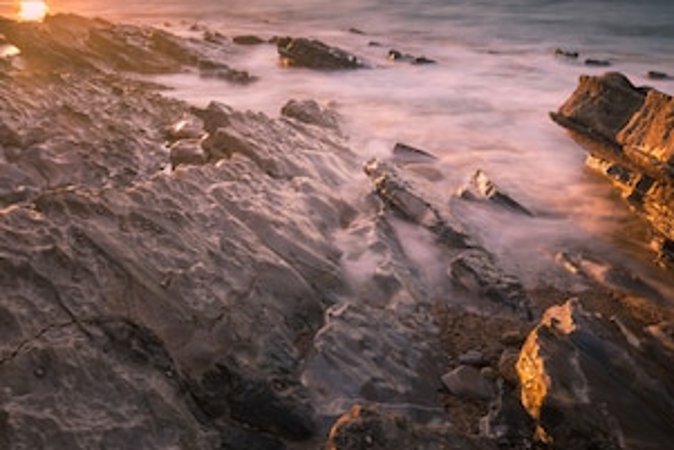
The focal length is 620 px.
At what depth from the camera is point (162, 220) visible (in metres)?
5.37

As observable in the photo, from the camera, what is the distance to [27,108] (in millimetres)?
8328

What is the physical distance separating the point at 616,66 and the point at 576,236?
18.5 meters

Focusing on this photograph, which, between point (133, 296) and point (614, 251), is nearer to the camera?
point (133, 296)

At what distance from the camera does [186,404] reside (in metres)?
4.03

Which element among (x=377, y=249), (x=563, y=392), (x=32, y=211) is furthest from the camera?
(x=377, y=249)

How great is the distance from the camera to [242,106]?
1373 cm

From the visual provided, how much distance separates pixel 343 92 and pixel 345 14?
104ft

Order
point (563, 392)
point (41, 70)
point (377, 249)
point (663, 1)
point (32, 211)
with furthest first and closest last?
1. point (663, 1)
2. point (41, 70)
3. point (377, 249)
4. point (32, 211)
5. point (563, 392)

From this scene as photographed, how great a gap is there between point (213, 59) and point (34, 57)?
752 centimetres

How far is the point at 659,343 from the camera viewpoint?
17.2 ft

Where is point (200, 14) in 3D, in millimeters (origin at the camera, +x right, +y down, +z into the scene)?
(-9834, -15260, 43093)

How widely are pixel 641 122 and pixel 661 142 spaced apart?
966mm

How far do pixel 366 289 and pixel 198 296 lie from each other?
185 cm

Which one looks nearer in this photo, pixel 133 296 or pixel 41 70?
pixel 133 296

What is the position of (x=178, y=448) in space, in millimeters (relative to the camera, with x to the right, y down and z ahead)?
(-894, 1231, 3699)

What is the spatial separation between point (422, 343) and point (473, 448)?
1.56m

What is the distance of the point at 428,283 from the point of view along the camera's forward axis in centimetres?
652

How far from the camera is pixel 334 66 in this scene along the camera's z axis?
19.4 metres

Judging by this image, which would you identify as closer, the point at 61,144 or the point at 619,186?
the point at 61,144

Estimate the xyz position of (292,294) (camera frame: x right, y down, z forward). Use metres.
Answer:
(-0.38, 0.56, 5.44)

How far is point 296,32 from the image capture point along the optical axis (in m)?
33.0

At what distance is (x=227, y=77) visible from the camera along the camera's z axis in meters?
17.0
